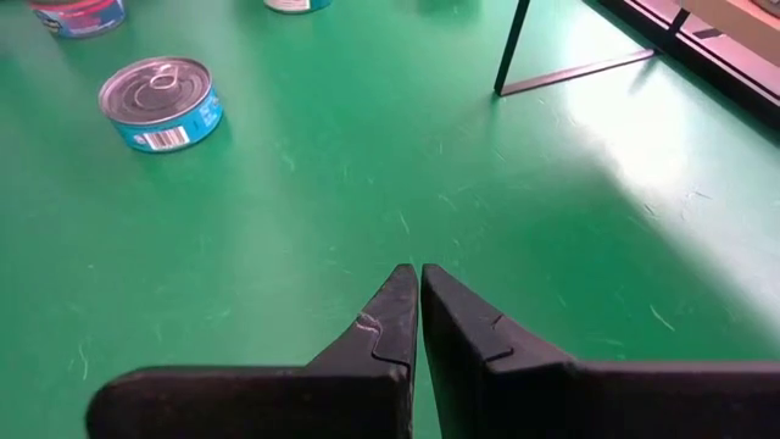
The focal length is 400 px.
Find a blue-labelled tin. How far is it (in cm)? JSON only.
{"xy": [161, 105], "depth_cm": 30.5}
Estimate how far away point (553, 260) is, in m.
0.27
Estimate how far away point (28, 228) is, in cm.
27.4
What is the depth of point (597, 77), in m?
0.39
